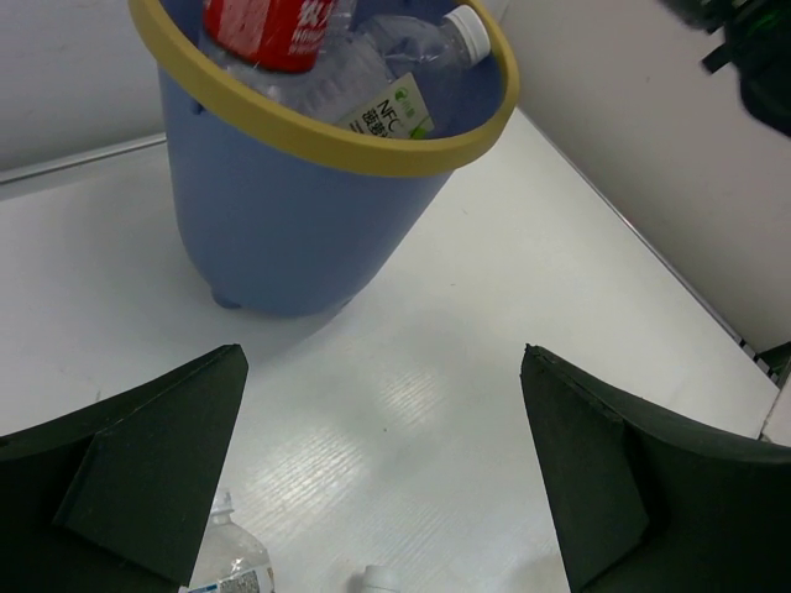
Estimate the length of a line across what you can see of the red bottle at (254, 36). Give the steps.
Real size ≈ 6.9 cm
Endpoints: (210, 36), (323, 36)
Size in pixels = 323 − 210 = 113 px
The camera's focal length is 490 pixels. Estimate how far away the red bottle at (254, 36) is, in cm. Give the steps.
Distance from the camera = focal length × real size / size in pixels = 490 × 6.9 / 113 = 29.9 cm
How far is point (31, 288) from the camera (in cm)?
41.8
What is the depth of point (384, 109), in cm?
32.8
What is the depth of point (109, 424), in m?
0.085
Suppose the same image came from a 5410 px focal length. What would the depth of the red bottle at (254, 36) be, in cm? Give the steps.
Distance from the camera = focal length × real size / size in pixels = 5410 × 6.9 / 113 = 330.3 cm
